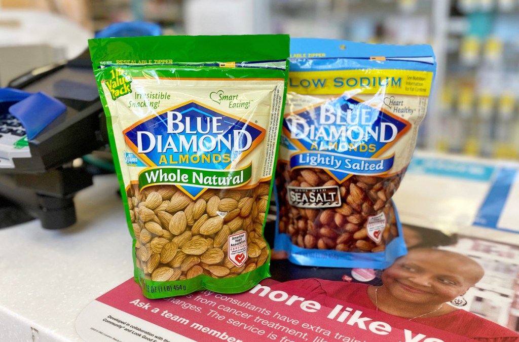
The blue almond bag near x=347, y=149 has a depth from the camera of 28 inches.
The scene depth at the spot at x=217, y=237 is 26 inches.
A straight line from the blue almond bag near x=347, y=149 to the plastic packaging bag near x=194, y=153 would be 7 inches long.
Of the pair the spot at x=179, y=130 and the spot at x=11, y=247, the one farther out is the spot at x=11, y=247.
From the lens, the plastic packaging bag near x=194, y=153 is about 26 inches away.
The depth of the spot at x=182, y=149 is 26 inches.
